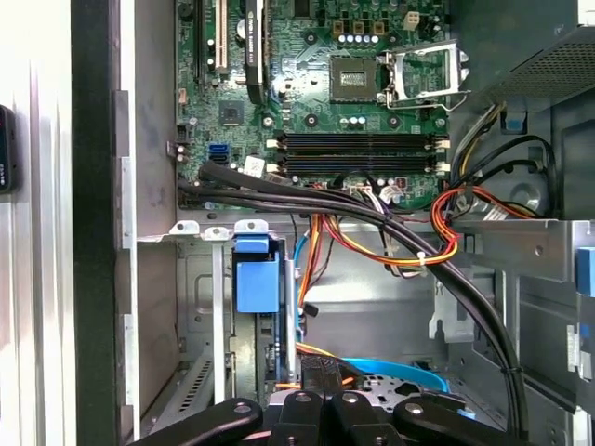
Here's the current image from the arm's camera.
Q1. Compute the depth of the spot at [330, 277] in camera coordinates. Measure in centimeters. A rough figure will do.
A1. 35 cm

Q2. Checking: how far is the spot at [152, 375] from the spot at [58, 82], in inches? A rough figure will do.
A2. 11 in

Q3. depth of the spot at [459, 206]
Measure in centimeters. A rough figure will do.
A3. 32 cm

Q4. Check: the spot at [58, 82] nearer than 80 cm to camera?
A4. yep

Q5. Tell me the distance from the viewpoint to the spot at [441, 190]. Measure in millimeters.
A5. 333 mm

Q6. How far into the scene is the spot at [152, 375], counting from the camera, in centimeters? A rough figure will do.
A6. 26 cm

